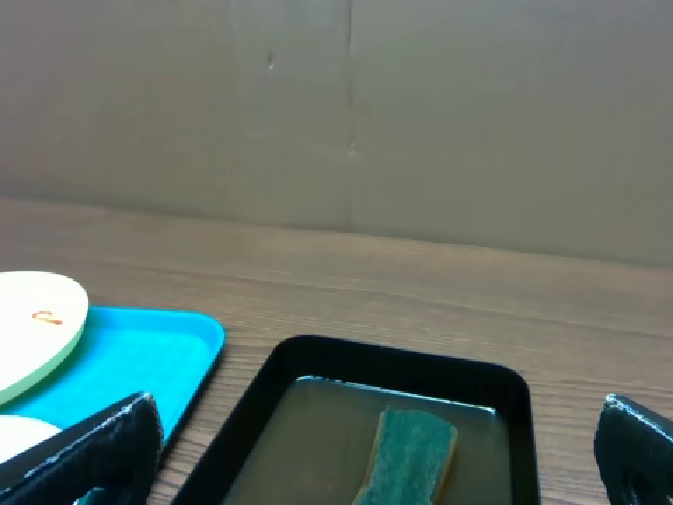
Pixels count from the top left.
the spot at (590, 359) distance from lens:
391mm
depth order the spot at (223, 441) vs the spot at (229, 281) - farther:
The spot at (229, 281)
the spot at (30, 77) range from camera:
687mm
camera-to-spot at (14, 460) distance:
69mm
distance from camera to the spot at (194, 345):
420mm
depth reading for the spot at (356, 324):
449mm
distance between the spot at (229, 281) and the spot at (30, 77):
453mm
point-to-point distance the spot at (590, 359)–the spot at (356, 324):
218mm
